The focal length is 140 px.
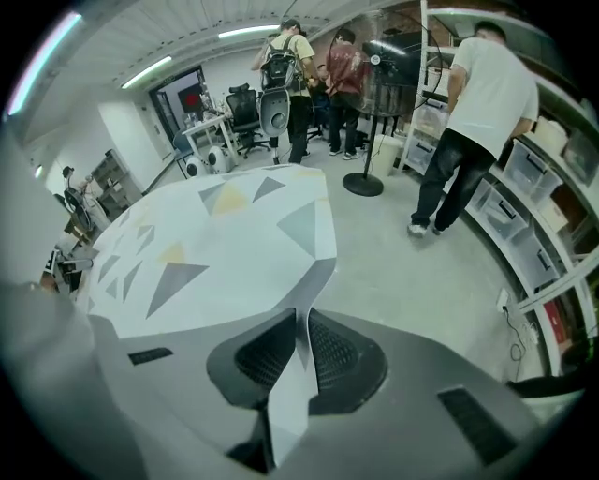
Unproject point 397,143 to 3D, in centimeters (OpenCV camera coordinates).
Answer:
(100.6, -100.7, 112.6)

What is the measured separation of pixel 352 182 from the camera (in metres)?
1.294

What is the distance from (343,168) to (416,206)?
0.895m

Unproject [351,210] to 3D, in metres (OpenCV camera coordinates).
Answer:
(0.423, -0.253, 1.119)

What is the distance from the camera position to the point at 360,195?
1.214 metres

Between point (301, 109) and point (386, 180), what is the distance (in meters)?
1.164

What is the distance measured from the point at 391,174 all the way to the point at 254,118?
2.297 m

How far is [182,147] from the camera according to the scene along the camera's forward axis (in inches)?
69.19

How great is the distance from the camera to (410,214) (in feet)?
3.408

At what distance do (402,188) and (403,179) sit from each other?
0.217m

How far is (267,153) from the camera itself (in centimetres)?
206.1

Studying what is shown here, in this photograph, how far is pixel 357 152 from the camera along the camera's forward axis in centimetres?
176.0

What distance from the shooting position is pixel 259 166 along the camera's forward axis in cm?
177.1

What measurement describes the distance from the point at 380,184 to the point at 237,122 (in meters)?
2.406

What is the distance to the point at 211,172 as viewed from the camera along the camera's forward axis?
170.3 cm

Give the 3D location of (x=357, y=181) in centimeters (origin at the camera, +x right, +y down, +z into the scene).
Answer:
(56.5, -59.4, 129.4)

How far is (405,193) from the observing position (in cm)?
119.2
